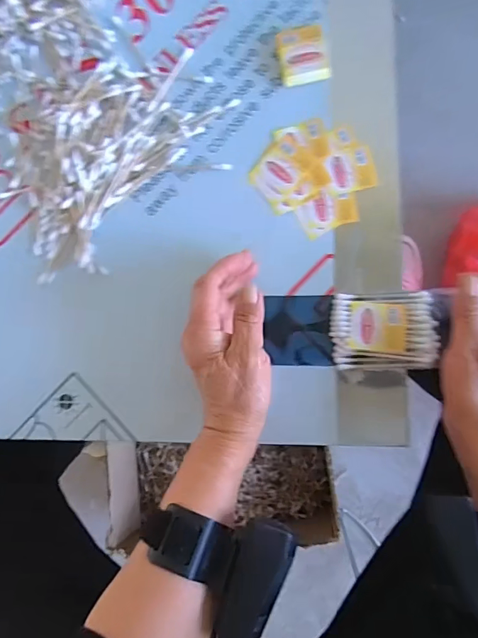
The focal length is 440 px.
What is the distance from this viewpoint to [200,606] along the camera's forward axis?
269mm

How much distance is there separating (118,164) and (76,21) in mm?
144

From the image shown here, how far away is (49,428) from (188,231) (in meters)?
0.217

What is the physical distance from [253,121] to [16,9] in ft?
0.788

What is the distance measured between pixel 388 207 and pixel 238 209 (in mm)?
130

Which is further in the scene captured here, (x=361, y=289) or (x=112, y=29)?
(x=112, y=29)

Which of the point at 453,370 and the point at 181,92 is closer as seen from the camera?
the point at 453,370

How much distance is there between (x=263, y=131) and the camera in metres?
0.396

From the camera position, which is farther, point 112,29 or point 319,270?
point 112,29

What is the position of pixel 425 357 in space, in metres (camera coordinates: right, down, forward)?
(0.147, 0.030, 0.348)

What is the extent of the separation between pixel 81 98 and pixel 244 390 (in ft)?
0.995

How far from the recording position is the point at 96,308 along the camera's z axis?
39.6cm

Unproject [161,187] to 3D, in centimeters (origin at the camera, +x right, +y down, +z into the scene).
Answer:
(-7.0, -12.0, 40.2)

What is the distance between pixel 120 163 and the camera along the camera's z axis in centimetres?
39.7

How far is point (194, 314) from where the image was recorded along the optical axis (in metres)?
0.309

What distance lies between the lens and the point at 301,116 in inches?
15.50

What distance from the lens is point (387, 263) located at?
0.375 meters

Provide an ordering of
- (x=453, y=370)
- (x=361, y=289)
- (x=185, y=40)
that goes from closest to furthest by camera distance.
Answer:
(x=453, y=370) → (x=361, y=289) → (x=185, y=40)

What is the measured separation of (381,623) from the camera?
0.346 m

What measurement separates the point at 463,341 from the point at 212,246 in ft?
0.723

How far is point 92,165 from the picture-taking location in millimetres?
392

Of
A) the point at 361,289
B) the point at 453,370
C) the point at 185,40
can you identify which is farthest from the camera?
the point at 185,40

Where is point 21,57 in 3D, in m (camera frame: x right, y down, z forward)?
(-0.207, -0.249, 0.420)
